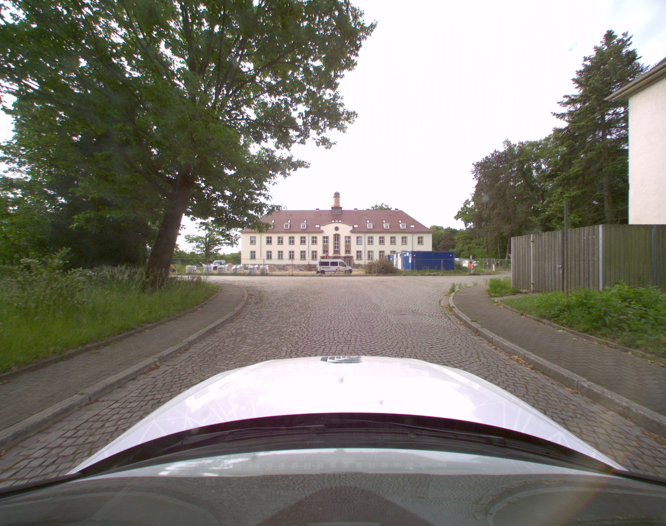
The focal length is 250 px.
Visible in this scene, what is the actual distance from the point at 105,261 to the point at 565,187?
30.4 meters

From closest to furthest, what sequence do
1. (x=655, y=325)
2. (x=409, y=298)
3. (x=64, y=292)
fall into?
(x=655, y=325)
(x=64, y=292)
(x=409, y=298)

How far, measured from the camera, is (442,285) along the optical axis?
17.1 metres

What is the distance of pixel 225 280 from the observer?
22.3m

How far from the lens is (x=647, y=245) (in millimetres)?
8016

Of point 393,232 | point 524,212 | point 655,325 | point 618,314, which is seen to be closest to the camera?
point 655,325

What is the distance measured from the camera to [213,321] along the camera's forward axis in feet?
20.8

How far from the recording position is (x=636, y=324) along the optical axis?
14.1ft

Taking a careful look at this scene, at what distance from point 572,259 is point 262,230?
13.5m

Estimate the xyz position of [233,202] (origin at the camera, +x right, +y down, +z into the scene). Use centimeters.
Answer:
(-464, -259, 1114)

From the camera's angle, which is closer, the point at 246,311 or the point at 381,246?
the point at 246,311

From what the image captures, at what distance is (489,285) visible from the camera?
12.0 metres

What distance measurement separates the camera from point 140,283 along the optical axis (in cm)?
1017

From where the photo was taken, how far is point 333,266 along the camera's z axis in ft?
120

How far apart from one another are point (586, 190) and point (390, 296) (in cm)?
1849

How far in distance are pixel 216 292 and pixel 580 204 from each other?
29.2 meters

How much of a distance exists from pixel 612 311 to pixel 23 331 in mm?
10440

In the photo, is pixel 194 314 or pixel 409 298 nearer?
pixel 194 314

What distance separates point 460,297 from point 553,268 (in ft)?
11.9

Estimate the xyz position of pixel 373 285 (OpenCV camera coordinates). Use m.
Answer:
(2.35, 1.55, 16.51)

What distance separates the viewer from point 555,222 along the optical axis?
18824mm

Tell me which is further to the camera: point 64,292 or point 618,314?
point 64,292

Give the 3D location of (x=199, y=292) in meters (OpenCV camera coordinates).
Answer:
(-5.49, 1.23, 9.88)
